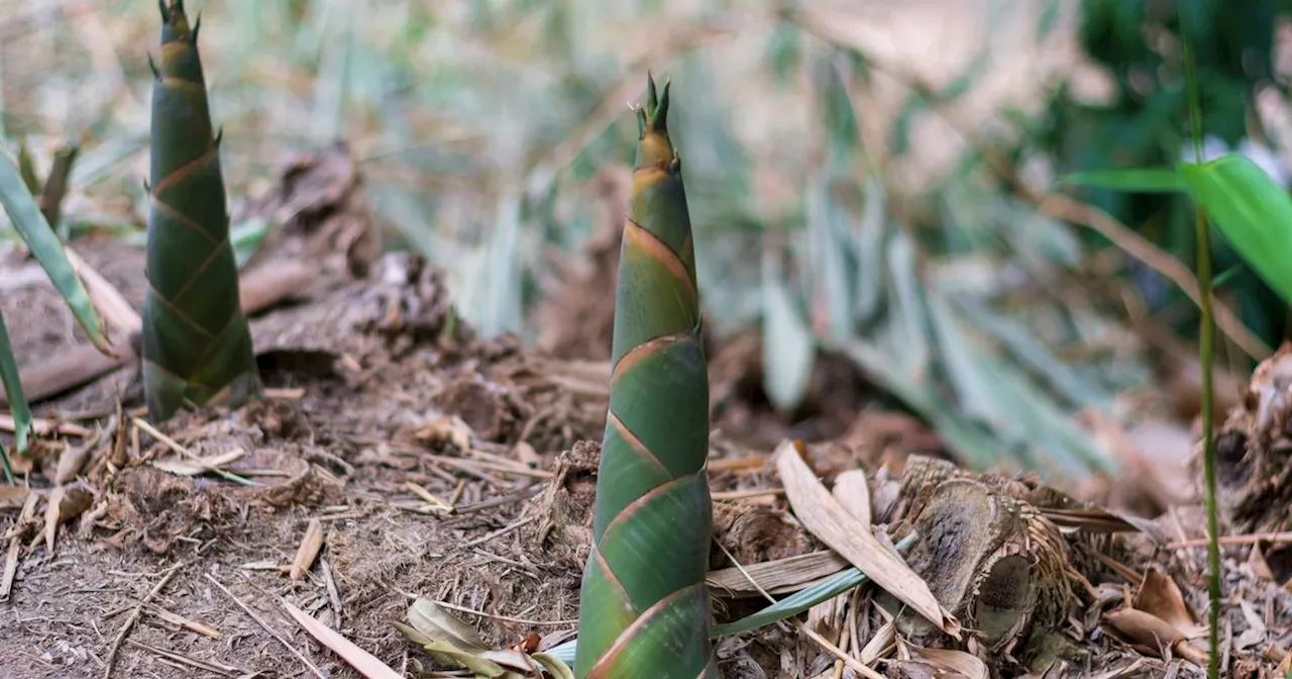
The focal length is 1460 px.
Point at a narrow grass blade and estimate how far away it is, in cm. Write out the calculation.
Pixel: (774, 609)
Edges: (547, 654), (913, 542)
Size in pixels = sqrt((913 - 547)**2 + (654 - 542)**2) = 383 px
Real size ~ 18.9 cm
Distance = focal length * real size / size in pixels = 1460 * 18.9 / 383 = 72.0 cm
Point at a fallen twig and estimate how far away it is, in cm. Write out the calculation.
Pixel: (136, 618)
Edges: (104, 678), (176, 564)
Size in pixels = sqrt((176 - 104)**2 + (678 - 564)**2) = 135 px
Real size ~ 6.7 cm
Distance = focal length * real size / size in pixels = 1460 * 6.7 / 135 = 72.5 cm
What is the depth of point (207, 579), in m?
0.77
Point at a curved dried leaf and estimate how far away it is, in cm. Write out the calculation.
Pixel: (443, 624)
Edges: (409, 606), (486, 648)
Size in pixels = sqrt((486 - 409)**2 + (648 - 606)**2) = 88 px
Real size ~ 4.5 cm
Distance = focal length * real size / size in pixels = 1460 * 4.5 / 88 = 74.7 cm
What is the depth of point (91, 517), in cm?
79.9
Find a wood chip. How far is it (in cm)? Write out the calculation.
Pixel: (856, 540)
Edges: (773, 457), (959, 638)
Size in pixels = sqrt((959 - 773)**2 + (638 - 457)**2) = 260 px
Real size ~ 14.0 cm
Distance = focal length * real size / size in pixels = 1460 * 14.0 / 260 = 78.6 cm
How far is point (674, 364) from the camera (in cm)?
64.9
